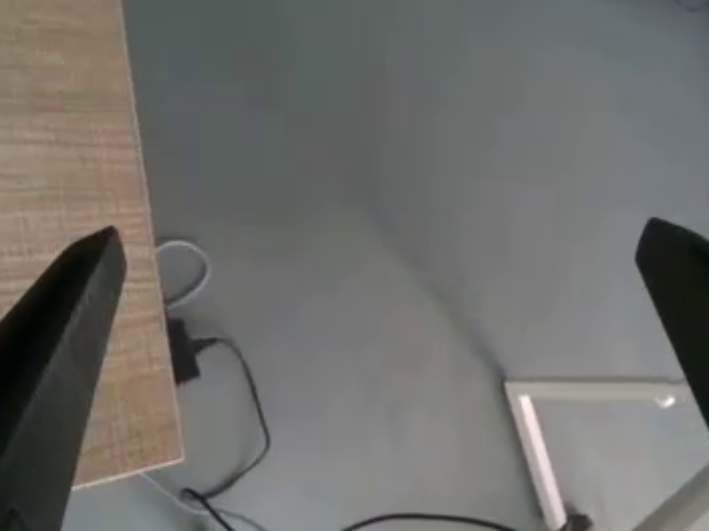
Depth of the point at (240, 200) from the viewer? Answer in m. I'd say 1.146 metres.
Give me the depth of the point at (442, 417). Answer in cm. It's roughly 134.9 centimetres from the lens.
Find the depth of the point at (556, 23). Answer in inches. It's about 69.4 inches away.
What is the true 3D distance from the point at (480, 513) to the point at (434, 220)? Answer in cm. They're about 62.5 centimetres apart.
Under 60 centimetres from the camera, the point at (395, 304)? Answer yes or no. no
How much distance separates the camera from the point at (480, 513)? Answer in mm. Roughly 1367 millimetres from the viewpoint.
